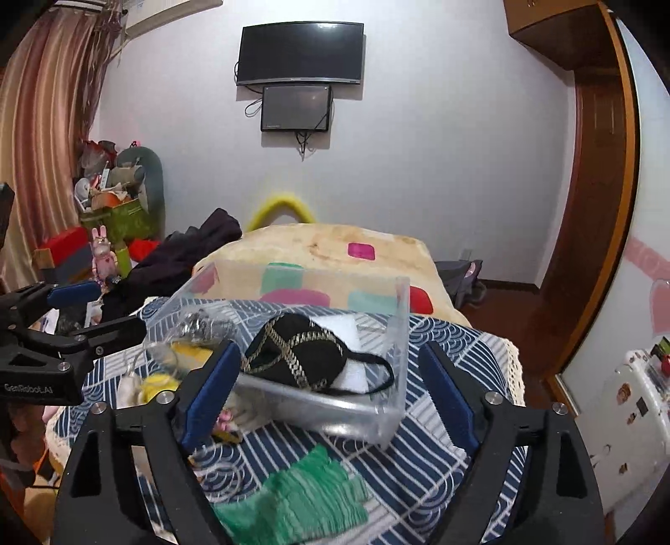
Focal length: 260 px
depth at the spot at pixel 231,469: 16.7 centimetres
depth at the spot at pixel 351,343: 25.2 centimetres
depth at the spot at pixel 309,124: 125.6 centimetres
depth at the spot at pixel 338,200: 153.4 centimetres
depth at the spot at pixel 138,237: 135.3 centimetres
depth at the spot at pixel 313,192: 151.5 centimetres
